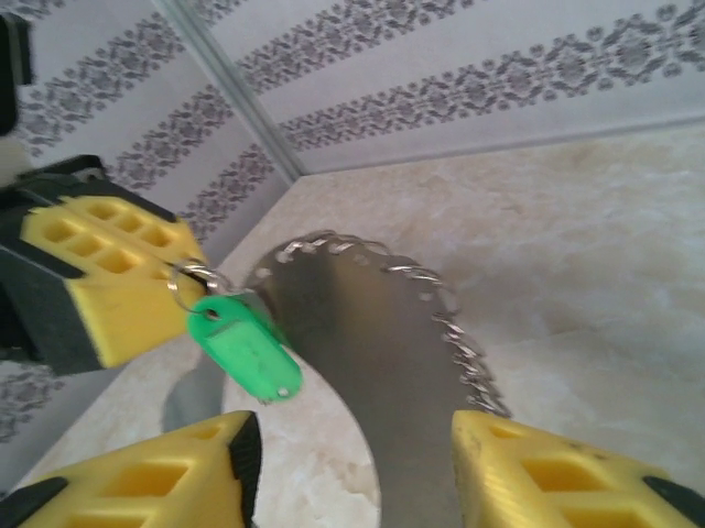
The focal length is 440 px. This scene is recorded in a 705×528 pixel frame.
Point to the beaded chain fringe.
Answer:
[457, 330]

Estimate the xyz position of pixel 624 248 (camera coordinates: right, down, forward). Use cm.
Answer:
(22.6, -1.7, 35.7)

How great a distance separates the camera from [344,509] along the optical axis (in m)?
0.323

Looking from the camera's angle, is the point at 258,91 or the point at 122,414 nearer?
the point at 122,414

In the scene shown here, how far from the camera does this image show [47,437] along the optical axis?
66.2cm

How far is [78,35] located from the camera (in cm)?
65.6

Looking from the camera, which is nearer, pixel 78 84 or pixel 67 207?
pixel 67 207

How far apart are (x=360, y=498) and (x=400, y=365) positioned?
0.680ft

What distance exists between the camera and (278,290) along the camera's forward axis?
16.0 centimetres

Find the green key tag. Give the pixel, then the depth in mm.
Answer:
[248, 352], 139 mm

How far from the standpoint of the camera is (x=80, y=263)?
134 mm

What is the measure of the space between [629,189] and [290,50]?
0.539m

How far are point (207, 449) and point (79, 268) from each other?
0.293 feet

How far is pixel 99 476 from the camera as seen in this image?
6.5 centimetres

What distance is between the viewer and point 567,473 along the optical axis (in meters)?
0.071

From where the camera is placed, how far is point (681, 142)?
40.6 centimetres

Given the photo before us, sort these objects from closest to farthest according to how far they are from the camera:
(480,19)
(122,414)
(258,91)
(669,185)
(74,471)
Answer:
(74,471)
(669,185)
(480,19)
(122,414)
(258,91)

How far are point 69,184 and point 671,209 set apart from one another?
0.424 meters

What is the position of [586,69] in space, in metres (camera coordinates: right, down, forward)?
(0.254, -0.216, 0.466)
